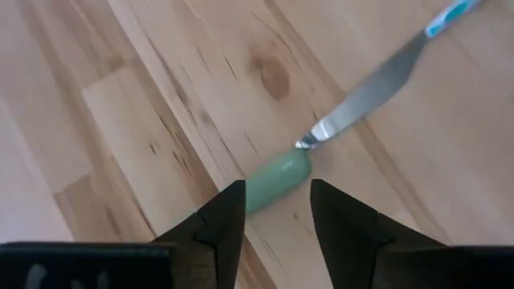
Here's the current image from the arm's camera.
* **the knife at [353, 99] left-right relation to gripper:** Right
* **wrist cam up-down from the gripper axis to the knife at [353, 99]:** 0.028m up
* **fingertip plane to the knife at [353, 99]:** 0.063m
